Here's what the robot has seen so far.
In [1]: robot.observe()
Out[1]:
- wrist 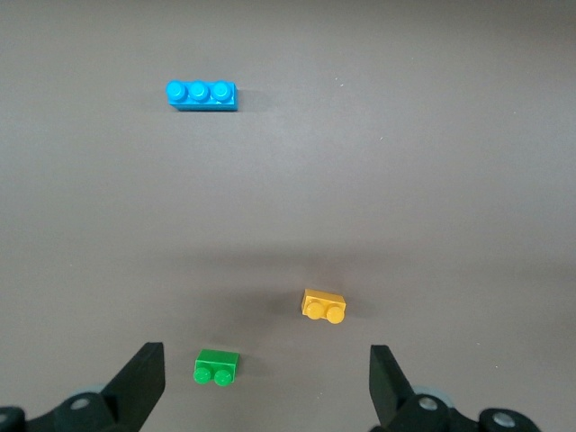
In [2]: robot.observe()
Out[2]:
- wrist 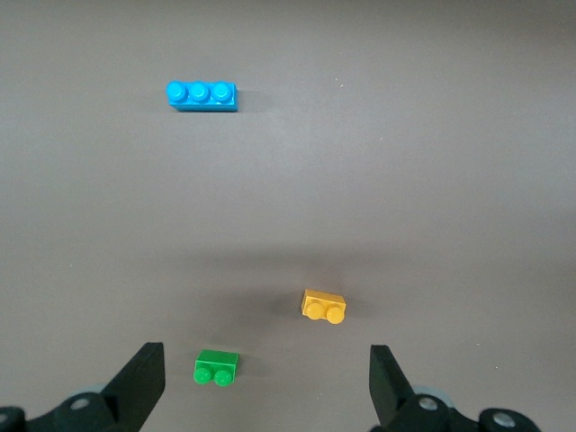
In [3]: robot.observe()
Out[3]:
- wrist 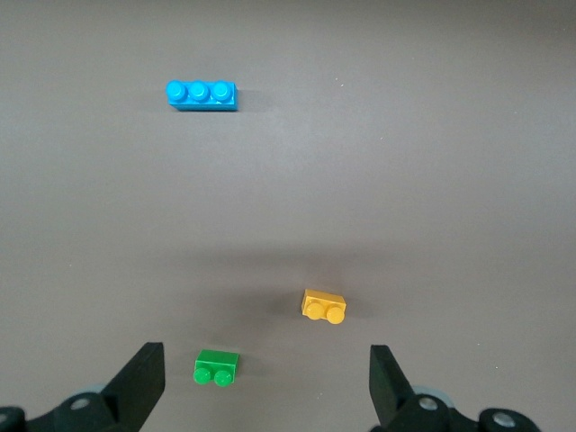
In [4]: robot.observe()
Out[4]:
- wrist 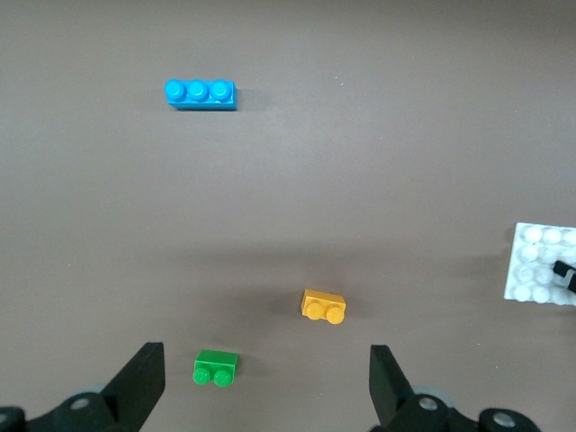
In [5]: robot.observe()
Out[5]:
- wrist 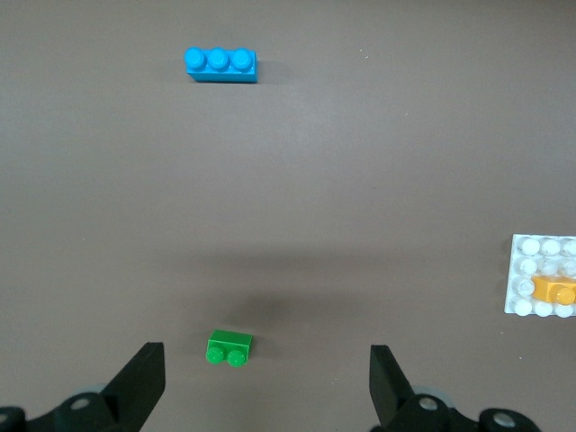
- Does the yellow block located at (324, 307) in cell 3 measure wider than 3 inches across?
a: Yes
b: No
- b
